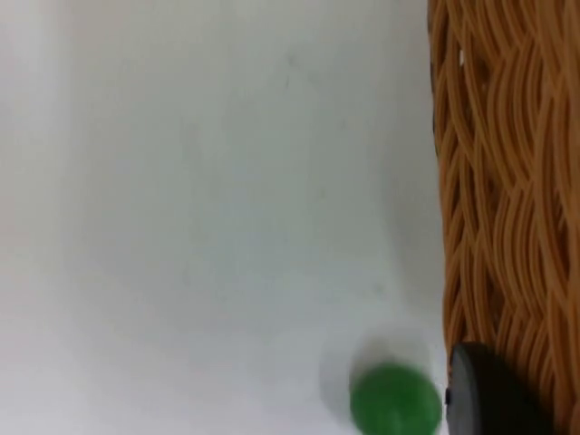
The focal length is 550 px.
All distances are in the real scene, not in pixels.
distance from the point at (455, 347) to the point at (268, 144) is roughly 15.8 centimeters
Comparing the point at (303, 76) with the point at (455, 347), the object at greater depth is the point at (303, 76).
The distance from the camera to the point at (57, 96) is 24.3 centimeters.
